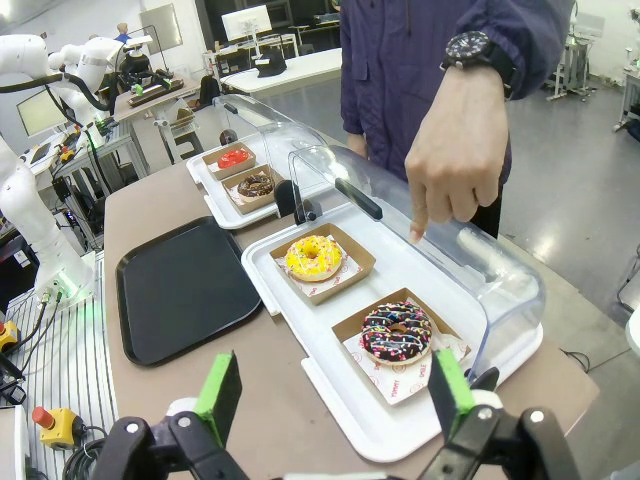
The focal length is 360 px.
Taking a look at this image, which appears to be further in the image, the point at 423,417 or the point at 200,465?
the point at 423,417

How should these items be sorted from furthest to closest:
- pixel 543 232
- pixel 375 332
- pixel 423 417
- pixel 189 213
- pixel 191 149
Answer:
pixel 191 149 → pixel 543 232 → pixel 189 213 → pixel 375 332 → pixel 423 417

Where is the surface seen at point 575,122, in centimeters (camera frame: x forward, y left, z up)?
(264.0, -238.4, 116.9)

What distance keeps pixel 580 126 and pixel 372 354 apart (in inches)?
132.85

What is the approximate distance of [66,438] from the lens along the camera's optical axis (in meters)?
0.511

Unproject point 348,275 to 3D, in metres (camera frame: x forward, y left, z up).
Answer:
(0.587, -0.046, -0.045)

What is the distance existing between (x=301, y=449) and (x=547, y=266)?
5.160 ft

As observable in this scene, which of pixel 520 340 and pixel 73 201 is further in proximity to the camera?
pixel 73 201

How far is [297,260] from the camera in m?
0.585

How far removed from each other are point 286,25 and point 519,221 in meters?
4.289

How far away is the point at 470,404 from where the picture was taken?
3.68 inches

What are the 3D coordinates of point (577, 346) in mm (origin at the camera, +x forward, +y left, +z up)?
(1140, -1019, -392)

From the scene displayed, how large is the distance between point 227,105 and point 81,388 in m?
0.749

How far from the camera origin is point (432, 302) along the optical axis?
0.520 metres

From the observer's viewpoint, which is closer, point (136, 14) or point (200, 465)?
point (200, 465)

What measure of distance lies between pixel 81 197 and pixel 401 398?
2.627m

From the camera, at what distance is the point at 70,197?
2.017m

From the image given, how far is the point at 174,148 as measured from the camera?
2321mm

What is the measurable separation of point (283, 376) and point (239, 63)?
3.949 metres

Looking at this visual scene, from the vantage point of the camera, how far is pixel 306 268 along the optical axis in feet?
1.876

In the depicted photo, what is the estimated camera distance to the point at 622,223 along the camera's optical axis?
62.48 inches

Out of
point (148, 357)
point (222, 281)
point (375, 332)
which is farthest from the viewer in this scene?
point (222, 281)

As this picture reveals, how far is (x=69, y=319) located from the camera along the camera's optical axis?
0.808m
